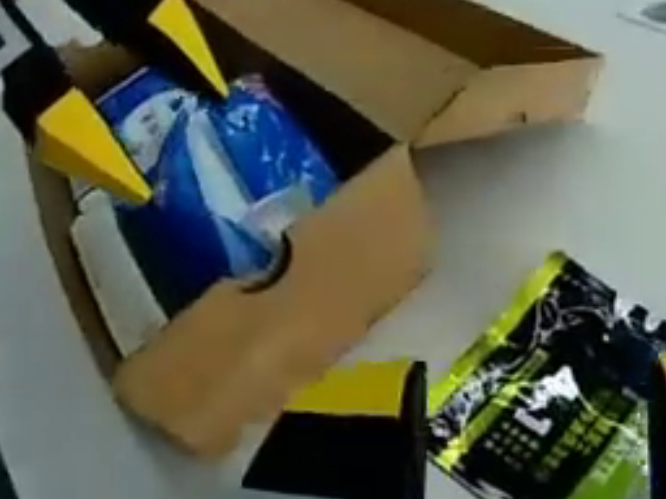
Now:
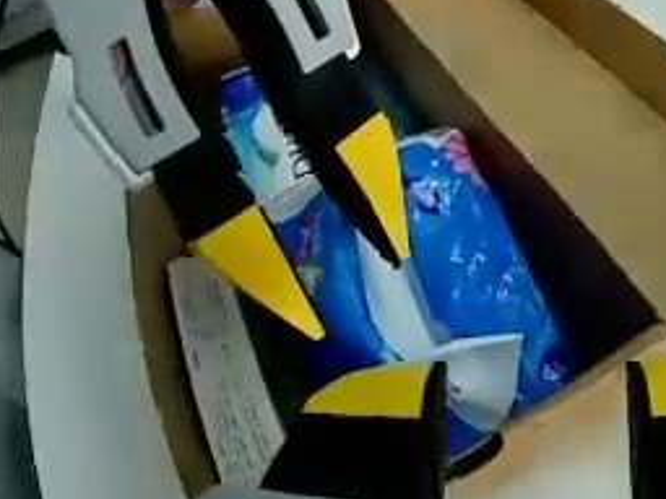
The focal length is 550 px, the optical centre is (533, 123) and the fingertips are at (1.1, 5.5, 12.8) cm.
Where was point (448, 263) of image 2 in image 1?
[261, 162]
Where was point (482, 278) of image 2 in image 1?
[286, 167]
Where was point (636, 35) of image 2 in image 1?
out of view
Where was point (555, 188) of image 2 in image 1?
[337, 95]
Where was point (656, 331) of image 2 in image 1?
[395, 149]
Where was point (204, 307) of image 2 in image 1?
[99, 247]
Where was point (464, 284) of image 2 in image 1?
[274, 174]
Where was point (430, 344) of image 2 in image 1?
[247, 207]
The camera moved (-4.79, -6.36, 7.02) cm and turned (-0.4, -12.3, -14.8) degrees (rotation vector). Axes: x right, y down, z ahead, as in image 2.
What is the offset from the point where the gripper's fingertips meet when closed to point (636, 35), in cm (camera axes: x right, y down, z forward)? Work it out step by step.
In image 1: out of view, so can't triangulate
Estimated depth: about 35.5 cm
Right of the camera = (x - centre x) * depth / focal length = (636 - 533) * 35.5 / 550 = 6.6 cm
Down from the camera = (y - centre y) * depth / focal length = (35 - 123) * 35.5 / 550 = -5.7 cm
Offset = (right, down, depth) - fingertips = (6.6, -5.7, 35.5) - (1.1, 5.5, 12.8) = (5.5, -11.2, 22.7) cm
Between the fingers? no
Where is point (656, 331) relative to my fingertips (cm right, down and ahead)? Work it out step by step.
In image 1: (395, 149)
Lens distortion: too large to triangulate
Estimated depth: about 15.4 cm
Right of the camera: about 3.7 cm
Down from the camera: about 6.3 cm
Offset = (right, down, depth) - fingertips = (3.7, 6.3, 15.4) - (1.1, 5.5, 12.8) = (2.6, 0.8, 2.6) cm
Between the fingers? no
